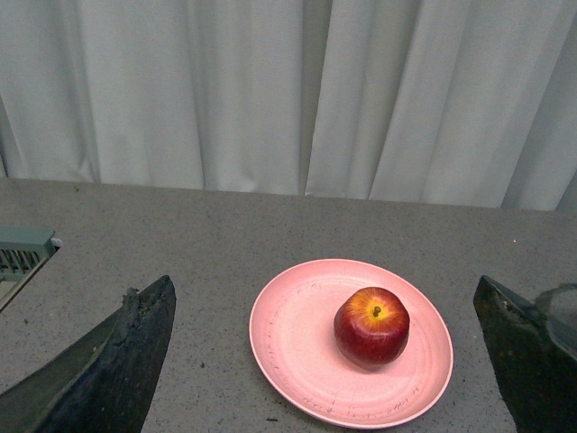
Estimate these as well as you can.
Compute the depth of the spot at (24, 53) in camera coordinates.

57.5 centimeters

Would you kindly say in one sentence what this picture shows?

The picture shows a red, apple-like fruit on a pink plate, seen between two dark gripper fingers, with a pale curtain behind.

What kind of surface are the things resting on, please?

A flat, grey-brown surface

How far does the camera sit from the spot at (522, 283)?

53.2 centimeters

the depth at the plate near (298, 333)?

42.5 centimeters

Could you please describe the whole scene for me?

A round pink plate with a shiny dark red, apple-like fruit on it rests on a grey-brown surface. Pale grey curtain-like fabric hangs in the background, and dark gripper fingers reach in from the lower left and right. Part of a grey-green object with slots is visible at the left edge.

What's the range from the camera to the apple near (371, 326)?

35.7 centimeters

